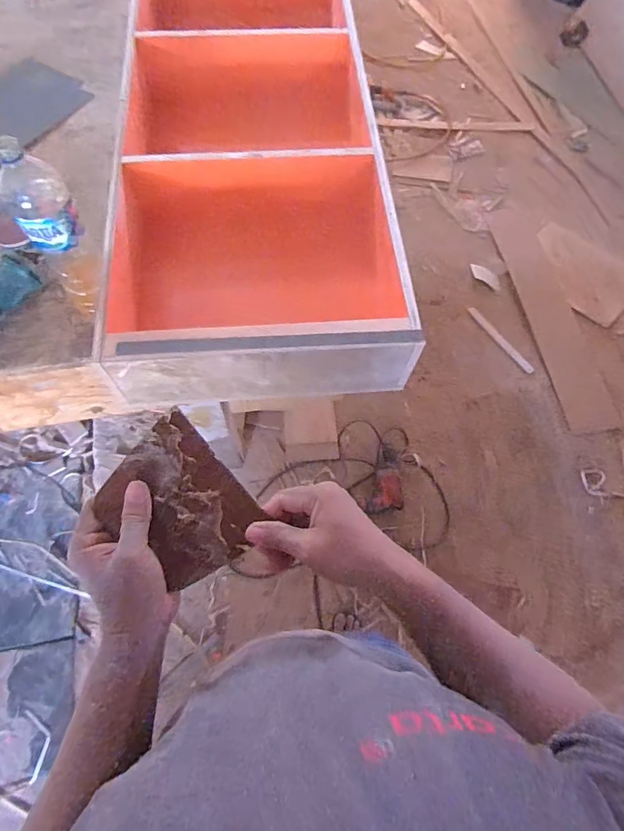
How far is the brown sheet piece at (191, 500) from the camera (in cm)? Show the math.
Endpoints: (124, 457), (237, 558)
Real span ≈ 13.8 cm
Span in pixels = √((237 - 124)² + (558 - 457)²) = 152 px
Focal length ≈ 470 px
Distance from the camera = focal length · real span / span in pixels = 470 · 13.8 / 152 = 42.7 cm
